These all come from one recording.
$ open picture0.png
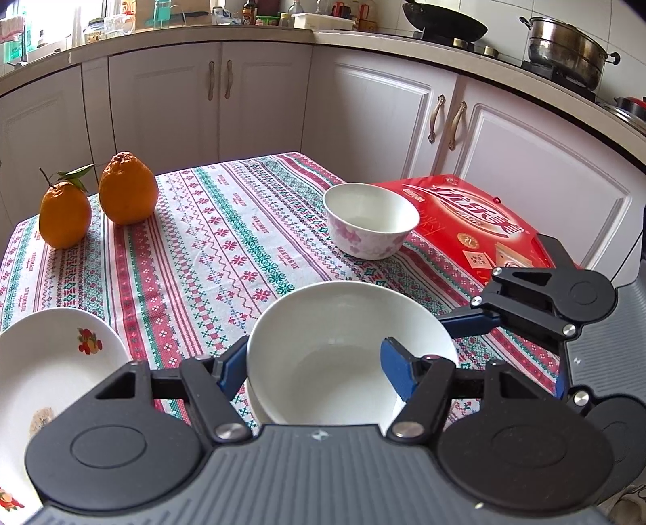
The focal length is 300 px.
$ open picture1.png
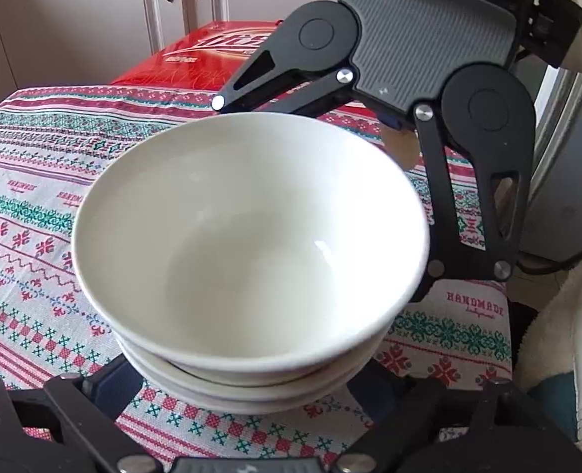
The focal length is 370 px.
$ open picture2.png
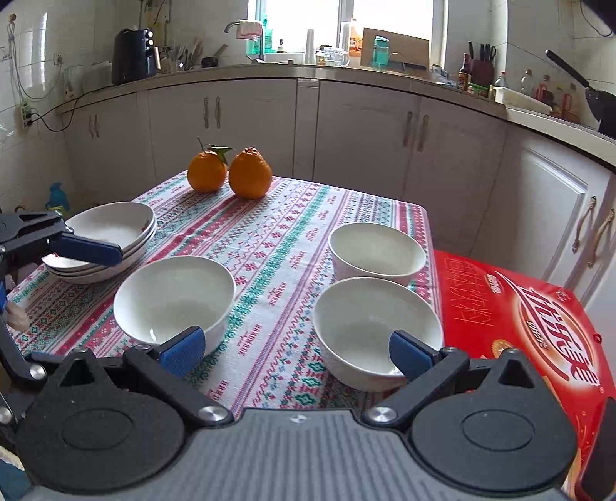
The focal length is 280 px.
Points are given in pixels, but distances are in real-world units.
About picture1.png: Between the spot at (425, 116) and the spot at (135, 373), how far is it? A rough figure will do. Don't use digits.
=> one hundred forty-eight millimetres
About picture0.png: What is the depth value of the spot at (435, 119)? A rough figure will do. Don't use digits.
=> seven hundred six millimetres
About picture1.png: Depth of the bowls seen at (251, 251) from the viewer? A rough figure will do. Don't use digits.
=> one hundred fifty-five millimetres
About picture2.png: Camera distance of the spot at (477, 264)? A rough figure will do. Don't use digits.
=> four hundred eight millimetres
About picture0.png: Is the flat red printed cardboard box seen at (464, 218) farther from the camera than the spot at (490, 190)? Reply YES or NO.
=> NO
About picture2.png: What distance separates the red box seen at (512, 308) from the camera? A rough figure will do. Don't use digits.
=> three hundred twenty-two millimetres
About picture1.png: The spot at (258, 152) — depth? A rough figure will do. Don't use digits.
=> one hundred fifty-two millimetres
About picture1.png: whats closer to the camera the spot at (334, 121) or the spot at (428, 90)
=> the spot at (428, 90)
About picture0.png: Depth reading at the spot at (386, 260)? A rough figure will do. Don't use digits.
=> three hundred forty-three millimetres
